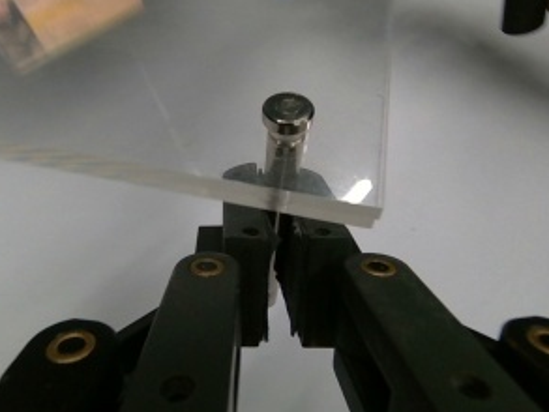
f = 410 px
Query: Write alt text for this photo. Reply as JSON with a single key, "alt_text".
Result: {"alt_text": "A black robotic gripper holding a shiny metal pin-like part at the corner of a clear plastic sheet"}
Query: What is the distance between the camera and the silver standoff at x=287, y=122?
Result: 9.3 cm
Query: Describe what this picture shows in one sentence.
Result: A black gripper with brass-coloured rings at its joints holds a shiny, round-headed metal part near the corner of a transparent panel, above a pale grey surface.
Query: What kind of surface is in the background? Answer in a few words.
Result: A plain pale grey surface
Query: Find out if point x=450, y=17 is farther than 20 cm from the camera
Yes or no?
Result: yes
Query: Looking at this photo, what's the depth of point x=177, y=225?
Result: 15.0 cm
